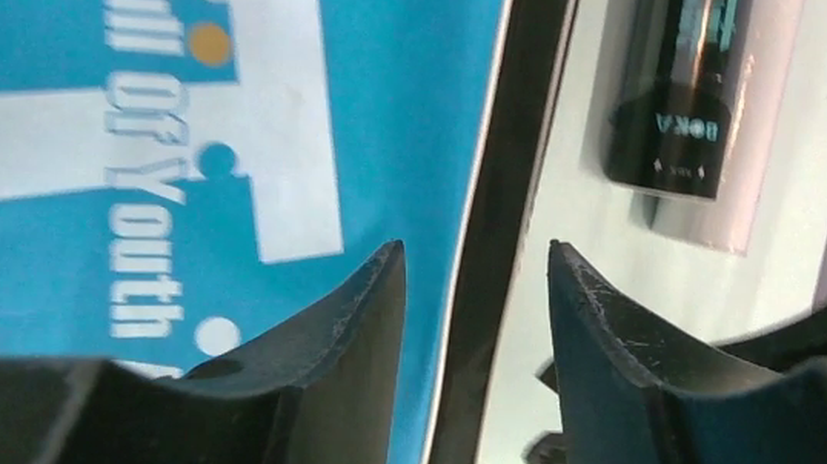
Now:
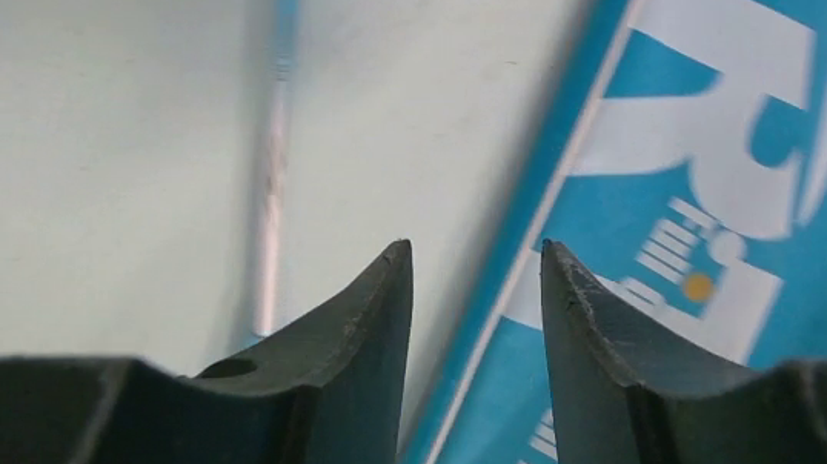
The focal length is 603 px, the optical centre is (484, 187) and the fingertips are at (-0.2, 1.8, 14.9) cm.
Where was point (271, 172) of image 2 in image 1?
out of view
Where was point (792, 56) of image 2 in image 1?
out of view
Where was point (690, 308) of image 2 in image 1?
[217, 74]
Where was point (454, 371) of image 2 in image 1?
out of view
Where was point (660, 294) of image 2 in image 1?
[171, 75]
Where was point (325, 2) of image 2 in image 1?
out of view
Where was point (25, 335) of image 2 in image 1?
out of view
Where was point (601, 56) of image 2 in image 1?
out of view
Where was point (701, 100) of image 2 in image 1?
out of view
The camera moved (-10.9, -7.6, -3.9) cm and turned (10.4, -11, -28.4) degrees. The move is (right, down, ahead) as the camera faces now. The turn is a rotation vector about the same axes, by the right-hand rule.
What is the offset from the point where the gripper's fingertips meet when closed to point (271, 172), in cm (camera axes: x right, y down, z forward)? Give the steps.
In image 1: out of view, so can't triangulate
Estimated depth ≈ 19.3 cm
Right of the camera = (x − centre x) × depth / focal length = (271 − 484) × 19.3 / 603 = -6.8 cm
Down from the camera = (y − centre y) × depth / focal length = (172 − 187) × 19.3 / 603 = -0.5 cm
Offset = (right, down, depth) − fingertips = (-6.8, -0.5, 19.3) − (-0.2, 1.8, 14.9) = (-6.6, -2.3, 4.4) cm
Between the fingers? no
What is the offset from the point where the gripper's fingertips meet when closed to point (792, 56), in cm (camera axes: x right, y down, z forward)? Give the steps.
In image 1: out of view, so can't triangulate
Estimated depth ≈ 22.7 cm
Right of the camera = (x − centre x) × depth / focal length = (792 − 484) × 22.7 / 603 = 11.6 cm
Down from the camera = (y − centre y) × depth / focal length = (56 − 187) × 22.7 / 603 = -4.9 cm
Offset = (right, down, depth) − fingertips = (11.6, -4.9, 22.7) − (-0.2, 1.8, 14.9) = (11.8, -6.7, 7.8) cm
Between the fingers? no
